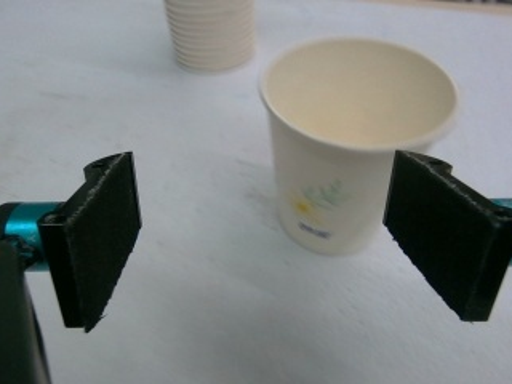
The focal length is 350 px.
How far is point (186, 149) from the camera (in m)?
0.230
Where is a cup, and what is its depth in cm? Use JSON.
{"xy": [359, 96], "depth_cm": 15.6}
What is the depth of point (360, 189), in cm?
13.0
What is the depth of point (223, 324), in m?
0.153
